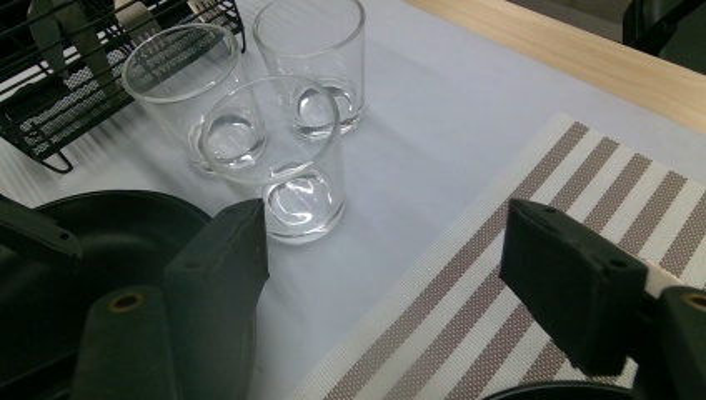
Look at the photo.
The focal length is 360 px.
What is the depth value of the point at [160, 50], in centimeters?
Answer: 24 cm
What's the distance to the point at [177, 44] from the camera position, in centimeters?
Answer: 25 cm
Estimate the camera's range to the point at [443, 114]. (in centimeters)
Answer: 29 cm
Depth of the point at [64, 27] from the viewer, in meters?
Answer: 0.25 m
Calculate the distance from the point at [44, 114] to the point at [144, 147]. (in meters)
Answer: 0.09 m
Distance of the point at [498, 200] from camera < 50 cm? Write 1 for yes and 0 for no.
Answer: 1
